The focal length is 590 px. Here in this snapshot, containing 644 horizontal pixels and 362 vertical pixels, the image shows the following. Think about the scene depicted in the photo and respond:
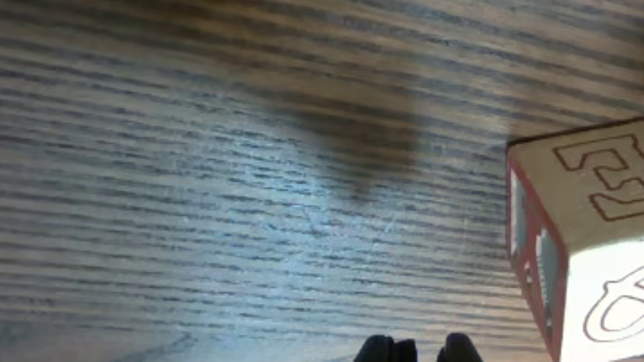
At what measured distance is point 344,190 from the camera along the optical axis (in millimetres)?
109

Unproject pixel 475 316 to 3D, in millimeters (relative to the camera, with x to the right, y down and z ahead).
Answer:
(35, 31, 132)

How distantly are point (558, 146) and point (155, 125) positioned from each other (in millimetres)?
69

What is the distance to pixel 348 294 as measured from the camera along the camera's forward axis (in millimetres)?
125

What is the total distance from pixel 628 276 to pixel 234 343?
0.274ft

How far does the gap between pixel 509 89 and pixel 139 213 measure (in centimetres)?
6.9

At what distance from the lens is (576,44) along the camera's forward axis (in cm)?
9.3

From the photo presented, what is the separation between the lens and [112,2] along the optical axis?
8.7cm

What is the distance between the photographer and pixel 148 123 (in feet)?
0.325

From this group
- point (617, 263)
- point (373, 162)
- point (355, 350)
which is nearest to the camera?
point (617, 263)

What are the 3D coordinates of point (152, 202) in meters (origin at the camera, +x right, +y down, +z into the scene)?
(-0.029, 0.004, 0.108)

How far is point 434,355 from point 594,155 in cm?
6.6

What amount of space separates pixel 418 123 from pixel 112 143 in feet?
0.167

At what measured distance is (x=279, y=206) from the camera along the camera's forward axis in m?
0.110

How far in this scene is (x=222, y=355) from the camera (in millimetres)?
134

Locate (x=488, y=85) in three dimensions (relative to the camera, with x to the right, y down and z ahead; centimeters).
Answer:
(2.9, -1.6, 9.7)

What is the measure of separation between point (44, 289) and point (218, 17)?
65 mm

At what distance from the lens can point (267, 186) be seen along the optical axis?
0.353 feet

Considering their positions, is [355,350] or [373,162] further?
[355,350]

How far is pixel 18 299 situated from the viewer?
12.0 centimetres

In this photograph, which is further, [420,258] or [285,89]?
[420,258]

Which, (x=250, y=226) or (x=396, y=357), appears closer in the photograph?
(x=396, y=357)

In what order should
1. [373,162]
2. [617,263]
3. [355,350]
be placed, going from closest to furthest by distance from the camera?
[617,263] → [373,162] → [355,350]
